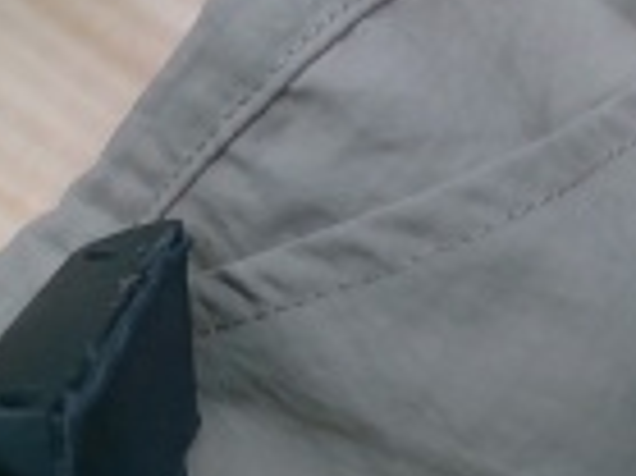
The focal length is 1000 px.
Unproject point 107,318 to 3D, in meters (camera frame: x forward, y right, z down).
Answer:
(0.077, -0.016, 0.006)

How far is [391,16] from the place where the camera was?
10.8 centimetres

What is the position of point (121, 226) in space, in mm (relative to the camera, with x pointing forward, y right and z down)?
(101, -19, -1)

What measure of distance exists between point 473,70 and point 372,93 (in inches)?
0.47

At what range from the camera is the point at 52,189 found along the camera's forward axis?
0.12 m

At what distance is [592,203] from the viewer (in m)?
0.10

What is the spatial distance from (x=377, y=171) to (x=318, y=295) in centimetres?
1.4

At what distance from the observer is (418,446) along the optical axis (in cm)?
9.3

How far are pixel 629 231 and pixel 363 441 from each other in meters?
0.03

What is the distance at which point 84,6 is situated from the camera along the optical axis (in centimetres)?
12.8

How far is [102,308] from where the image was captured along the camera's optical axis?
79 mm

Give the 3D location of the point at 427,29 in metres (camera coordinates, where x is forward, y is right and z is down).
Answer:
(0.108, 0.012, -0.023)

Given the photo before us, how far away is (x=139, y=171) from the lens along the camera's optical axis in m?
0.11

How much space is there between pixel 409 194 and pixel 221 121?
0.02 metres

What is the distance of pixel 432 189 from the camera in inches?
3.91

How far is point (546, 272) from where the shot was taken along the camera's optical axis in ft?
0.32
